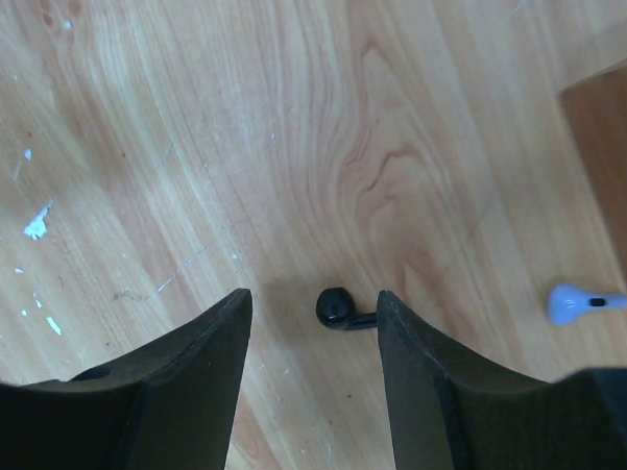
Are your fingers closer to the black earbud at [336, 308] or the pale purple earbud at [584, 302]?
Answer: black earbud
